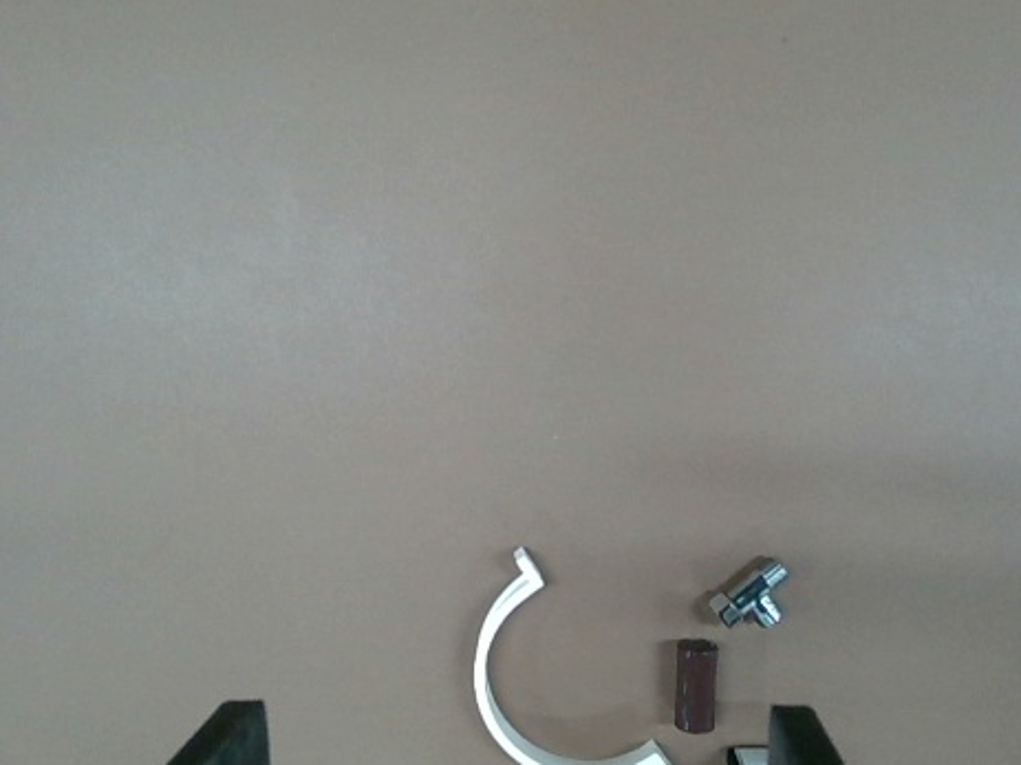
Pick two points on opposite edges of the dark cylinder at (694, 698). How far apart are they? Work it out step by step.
True size ≈ 6.6 cm
Edge pixels: (693, 733), (698, 640)
Size in pixels = sqrt((698 - 693)^2 + (733 - 640)^2) = 93 px
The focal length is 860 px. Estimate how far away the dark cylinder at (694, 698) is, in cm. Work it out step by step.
Depth = focal length * true size / size in pixels = 860 * 6.6 / 93 = 61.0 cm
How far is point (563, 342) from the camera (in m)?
0.603
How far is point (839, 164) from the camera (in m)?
0.602
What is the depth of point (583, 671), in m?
0.624
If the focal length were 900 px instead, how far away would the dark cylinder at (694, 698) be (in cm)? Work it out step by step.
Depth = focal length * true size / size in pixels = 900 * 6.6 / 93 = 63.9 cm
